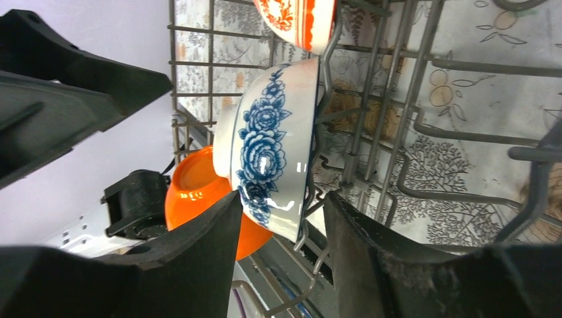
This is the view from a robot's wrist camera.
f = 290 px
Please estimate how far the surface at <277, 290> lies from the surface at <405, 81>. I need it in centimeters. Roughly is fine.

26

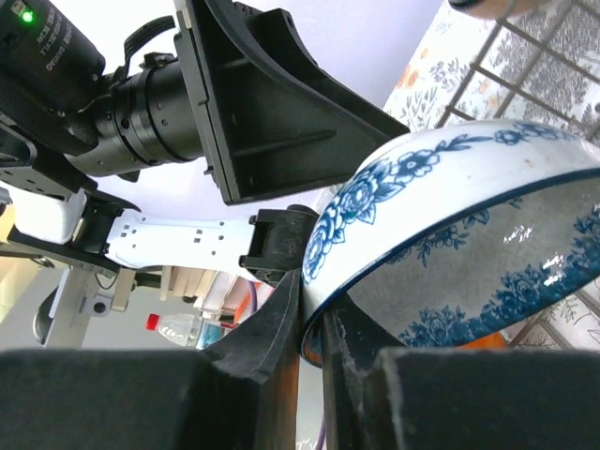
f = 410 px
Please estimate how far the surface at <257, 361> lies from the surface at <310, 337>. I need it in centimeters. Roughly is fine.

5

